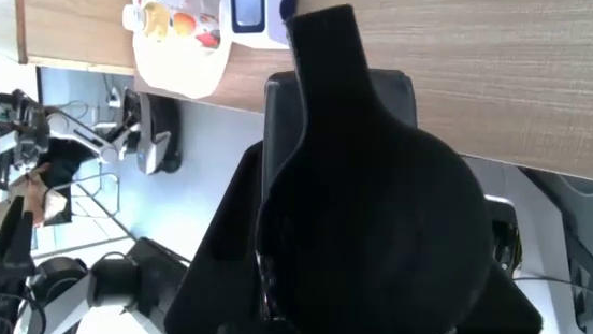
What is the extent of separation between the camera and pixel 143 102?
82.89 inches

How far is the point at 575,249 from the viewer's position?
35.67 inches

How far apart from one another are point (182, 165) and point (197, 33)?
178.0 centimetres

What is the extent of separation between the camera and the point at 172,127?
220.2cm

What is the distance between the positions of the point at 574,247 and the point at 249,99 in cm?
90.9

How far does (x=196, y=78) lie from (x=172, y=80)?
0.044m

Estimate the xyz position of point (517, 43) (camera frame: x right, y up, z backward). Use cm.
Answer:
(21.8, 12.2, -34.8)

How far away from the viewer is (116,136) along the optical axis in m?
2.199

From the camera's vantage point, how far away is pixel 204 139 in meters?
2.096

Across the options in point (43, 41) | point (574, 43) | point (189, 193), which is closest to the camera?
point (574, 43)

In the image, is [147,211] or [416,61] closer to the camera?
[416,61]

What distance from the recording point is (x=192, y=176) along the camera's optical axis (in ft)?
7.252

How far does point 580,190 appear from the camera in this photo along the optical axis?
89.8 cm

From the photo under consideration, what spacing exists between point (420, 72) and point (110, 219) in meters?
3.342

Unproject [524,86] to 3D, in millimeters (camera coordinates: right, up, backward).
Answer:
(224, 79, -346)

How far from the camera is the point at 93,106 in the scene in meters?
3.330

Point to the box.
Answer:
(396, 97)

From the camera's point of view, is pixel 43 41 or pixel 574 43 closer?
pixel 574 43
